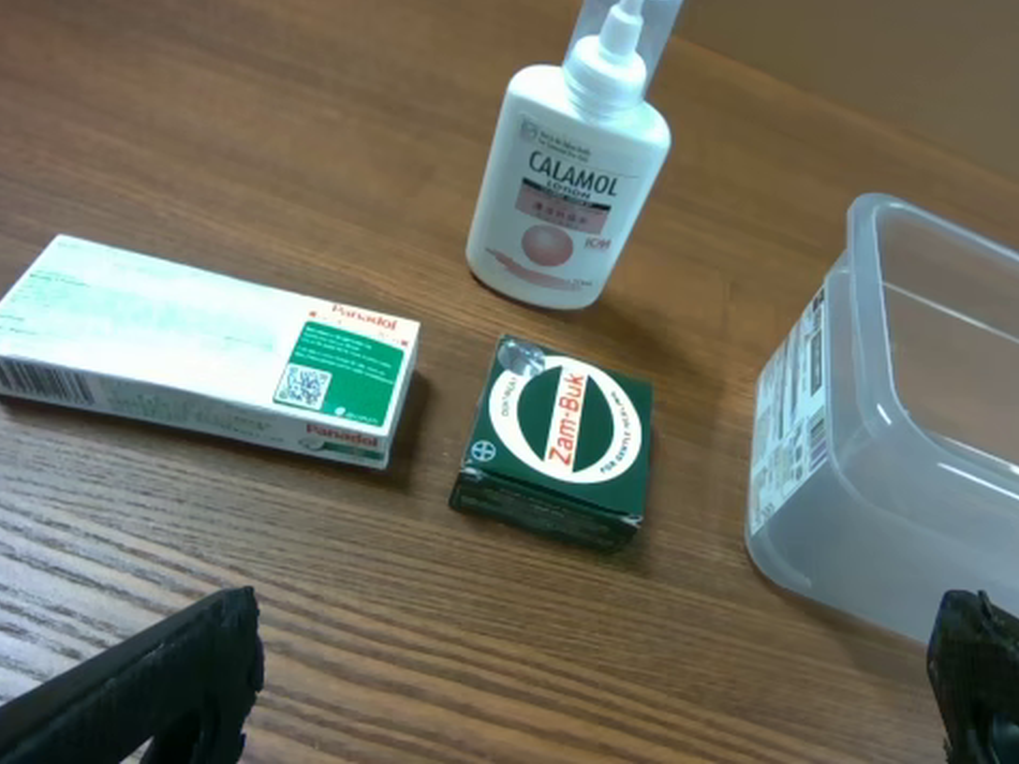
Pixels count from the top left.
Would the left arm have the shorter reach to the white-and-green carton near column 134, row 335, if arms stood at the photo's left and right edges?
yes
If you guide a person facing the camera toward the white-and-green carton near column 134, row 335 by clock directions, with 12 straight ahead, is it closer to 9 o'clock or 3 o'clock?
3 o'clock
